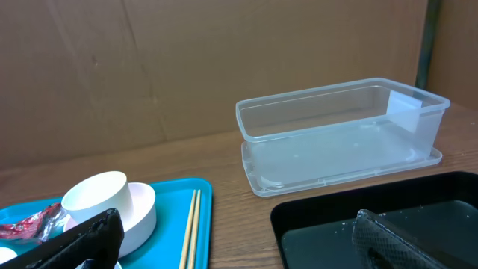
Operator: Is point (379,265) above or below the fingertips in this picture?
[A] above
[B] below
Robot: [B]
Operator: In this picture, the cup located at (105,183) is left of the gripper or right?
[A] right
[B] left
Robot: [B]
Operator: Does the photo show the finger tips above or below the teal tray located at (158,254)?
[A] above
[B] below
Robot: [A]
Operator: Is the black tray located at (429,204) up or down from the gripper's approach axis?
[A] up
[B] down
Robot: [B]
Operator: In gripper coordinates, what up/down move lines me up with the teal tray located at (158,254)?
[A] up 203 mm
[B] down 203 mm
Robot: [B]
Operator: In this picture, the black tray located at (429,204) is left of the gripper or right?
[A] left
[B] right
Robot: [B]
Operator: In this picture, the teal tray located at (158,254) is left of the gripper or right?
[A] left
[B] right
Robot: [A]
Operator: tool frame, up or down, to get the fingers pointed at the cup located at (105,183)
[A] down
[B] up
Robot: [A]
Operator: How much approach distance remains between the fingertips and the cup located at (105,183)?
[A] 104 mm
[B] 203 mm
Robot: [B]
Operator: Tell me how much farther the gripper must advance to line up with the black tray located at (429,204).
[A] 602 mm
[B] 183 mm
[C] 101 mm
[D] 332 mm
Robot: [B]
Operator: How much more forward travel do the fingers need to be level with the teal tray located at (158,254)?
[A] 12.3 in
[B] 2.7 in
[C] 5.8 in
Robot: [C]
